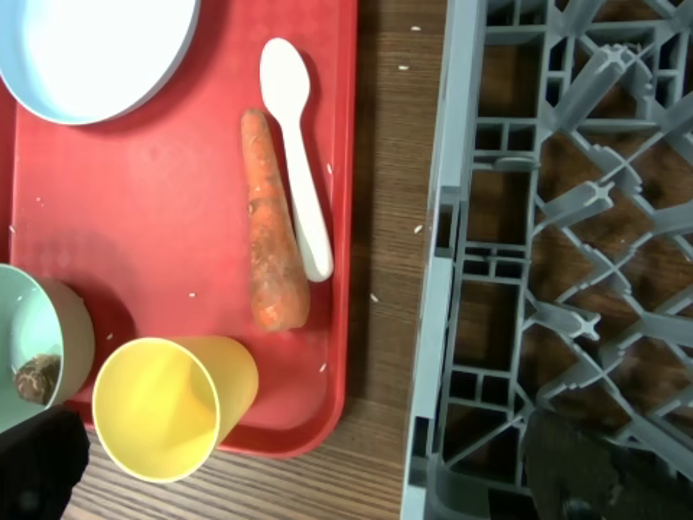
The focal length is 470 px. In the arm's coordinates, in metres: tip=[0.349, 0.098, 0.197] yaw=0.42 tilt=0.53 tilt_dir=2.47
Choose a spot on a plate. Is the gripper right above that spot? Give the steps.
Plate: at (91, 51)
Spot straight below the gripper: (388, 327)
Error right in the picture ≈ -0.225 m
Error up in the picture ≈ 0.203 m
Picture right, in the arm's axes = (cos(yaw), sin(yaw)) = (cos(0.42), sin(0.42)) = (0.913, 0.408)
Picture up, in the arm's axes = (-sin(yaw), cos(yaw)) = (-0.408, 0.913)
Move = error right × picture right + error up × picture up = -0.225 × (0.913, 0.408) + 0.203 × (-0.408, 0.913) = (-0.288, 0.094) m
Target = tip + move = (0.349, 0.098) + (-0.288, 0.094) = (0.061, 0.192) m
Length of the move = √((-0.288)² + 0.094²) = 0.303 m
Lined up (within 0.02 m)? 0.303 ≥ 0.02, so no
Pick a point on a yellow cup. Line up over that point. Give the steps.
Yellow cup: at (165, 409)
Spot straight below the gripper: (388, 327)
Error right in the picture ≈ -0.134 m
Error up in the picture ≈ -0.052 m
Picture right, in the arm's axes = (cos(yaw), sin(yaw)) = (cos(0.42), sin(0.42)) = (0.913, 0.408)
Picture up, in the arm's axes = (-sin(yaw), cos(yaw)) = (-0.408, 0.913)
Move = error right × picture right + error up × picture up = -0.134 × (0.913, 0.408) + (-0.052) × (-0.408, 0.913) = (-0.101, -0.102) m
Target = tip + move = (0.349, 0.098) + (-0.101, -0.102) = (0.248, -0.004) m
Length of the move = √((-0.101)² + (-0.102)²) = 0.144 m
Already lined up (within 0.02 m)? 0.144 ≥ 0.02, so no
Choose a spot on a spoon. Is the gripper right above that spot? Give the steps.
Spoon: at (295, 145)
Spot straight below the gripper: (388, 327)
Error right in the picture ≈ -0.057 m
Error up in the picture ≈ 0.115 m
Picture right, in the arm's axes = (cos(yaw), sin(yaw)) = (cos(0.42), sin(0.42)) = (0.913, 0.408)
Picture up, in the arm's axes = (-sin(yaw), cos(yaw)) = (-0.408, 0.913)
Move = error right × picture right + error up × picture up = -0.057 × (0.913, 0.408) + 0.115 × (-0.408, 0.913) = (-0.099, 0.082) m
Target = tip + move = (0.349, 0.098) + (-0.099, 0.082) = (0.250, 0.180) m
Length of the move = √((-0.099)² + 0.082²) = 0.129 m
Lined up (within 0.02 m)? 0.129 ≥ 0.02, so no
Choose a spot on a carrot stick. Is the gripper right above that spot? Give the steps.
Carrot stick: at (275, 233)
Spot straight below the gripper: (388, 327)
Error right in the picture ≈ -0.064 m
Error up in the picture ≈ 0.057 m
Picture right, in the arm's axes = (cos(yaw), sin(yaw)) = (cos(0.42), sin(0.42)) = (0.913, 0.408)
Picture up, in the arm's axes = (-sin(yaw), cos(yaw)) = (-0.408, 0.913)
Move = error right × picture right + error up × picture up = -0.064 × (0.913, 0.408) + 0.057 × (-0.408, 0.913) = (-0.082, 0.026) m
Target = tip + move = (0.349, 0.098) + (-0.082, 0.026) = (0.267, 0.124) m
Length of the move = √((-0.082)² + 0.026²) = 0.086 m
Lined up (within 0.02 m)? 0.086 ≥ 0.02, so no
